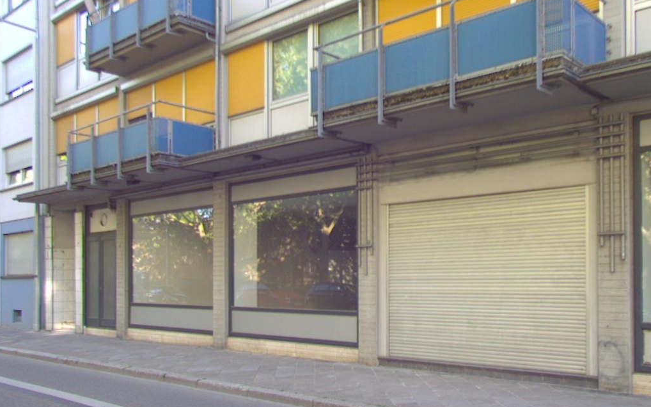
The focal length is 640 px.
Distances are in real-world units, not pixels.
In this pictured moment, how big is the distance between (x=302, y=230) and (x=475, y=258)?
1156 centimetres

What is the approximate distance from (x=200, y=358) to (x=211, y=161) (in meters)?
3.58

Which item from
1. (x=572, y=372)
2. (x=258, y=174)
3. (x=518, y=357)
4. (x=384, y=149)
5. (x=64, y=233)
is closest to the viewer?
(x=572, y=372)

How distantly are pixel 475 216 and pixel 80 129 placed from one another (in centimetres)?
965

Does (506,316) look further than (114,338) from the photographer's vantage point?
No

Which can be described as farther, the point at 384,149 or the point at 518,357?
the point at 384,149

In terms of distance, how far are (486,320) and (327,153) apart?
4.10 m

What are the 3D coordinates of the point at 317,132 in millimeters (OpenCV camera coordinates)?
(-110, -1051, 10043)

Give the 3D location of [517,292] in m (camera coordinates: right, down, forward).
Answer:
(2.68, 1.19, 8.70)

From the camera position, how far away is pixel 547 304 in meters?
8.41

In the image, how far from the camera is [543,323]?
840 cm

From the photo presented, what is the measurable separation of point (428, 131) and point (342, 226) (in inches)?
484

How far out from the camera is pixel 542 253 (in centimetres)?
855

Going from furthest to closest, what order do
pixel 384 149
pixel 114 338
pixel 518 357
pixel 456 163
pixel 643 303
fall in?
pixel 114 338, pixel 384 149, pixel 456 163, pixel 518 357, pixel 643 303

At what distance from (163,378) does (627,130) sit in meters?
7.65

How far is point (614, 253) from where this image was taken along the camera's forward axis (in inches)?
305

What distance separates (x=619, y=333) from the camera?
759 centimetres

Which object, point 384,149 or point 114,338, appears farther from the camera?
point 114,338

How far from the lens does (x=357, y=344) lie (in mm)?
10548

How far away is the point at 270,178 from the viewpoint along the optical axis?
12420 millimetres

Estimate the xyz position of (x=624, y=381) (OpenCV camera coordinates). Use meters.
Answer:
(3.66, 2.10, 7.51)

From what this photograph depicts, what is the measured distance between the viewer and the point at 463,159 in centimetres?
950

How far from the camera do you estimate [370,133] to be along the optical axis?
32.2 feet
